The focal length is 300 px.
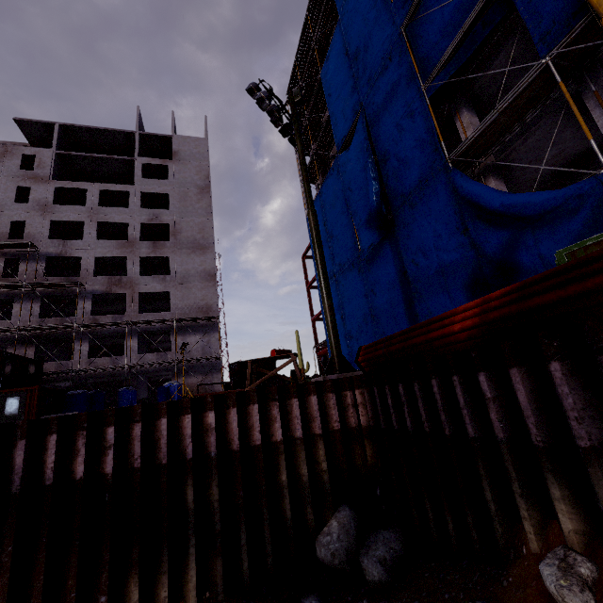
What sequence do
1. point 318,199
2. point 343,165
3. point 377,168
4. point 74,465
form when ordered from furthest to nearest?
point 318,199 → point 343,165 → point 377,168 → point 74,465

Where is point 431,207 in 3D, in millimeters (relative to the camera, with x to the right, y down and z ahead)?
(5744, -4156, 13367)

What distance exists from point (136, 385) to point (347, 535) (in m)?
26.9

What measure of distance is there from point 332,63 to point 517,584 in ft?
91.9

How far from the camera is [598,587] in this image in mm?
2898

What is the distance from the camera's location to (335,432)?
752 centimetres

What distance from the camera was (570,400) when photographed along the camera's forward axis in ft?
10.5

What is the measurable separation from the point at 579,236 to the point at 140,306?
3514cm

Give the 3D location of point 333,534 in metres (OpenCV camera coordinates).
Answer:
(0.63, 4.66, 6.03)

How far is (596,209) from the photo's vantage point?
306 inches

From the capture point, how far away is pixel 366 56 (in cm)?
1769

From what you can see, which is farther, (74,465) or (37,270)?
(37,270)

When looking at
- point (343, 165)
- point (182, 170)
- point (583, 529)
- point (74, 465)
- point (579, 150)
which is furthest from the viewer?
point (182, 170)

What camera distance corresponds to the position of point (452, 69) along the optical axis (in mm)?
12469

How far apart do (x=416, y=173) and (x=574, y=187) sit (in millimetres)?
7016

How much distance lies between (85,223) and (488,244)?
3562 centimetres

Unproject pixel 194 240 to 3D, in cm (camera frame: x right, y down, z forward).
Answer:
(-1189, -676, 3353)

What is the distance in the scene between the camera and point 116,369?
2739 cm

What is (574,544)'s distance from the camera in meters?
3.24

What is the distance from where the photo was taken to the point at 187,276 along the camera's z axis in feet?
105

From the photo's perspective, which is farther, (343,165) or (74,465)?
(343,165)

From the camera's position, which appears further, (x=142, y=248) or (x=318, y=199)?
(x=142, y=248)

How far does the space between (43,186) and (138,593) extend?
127 feet
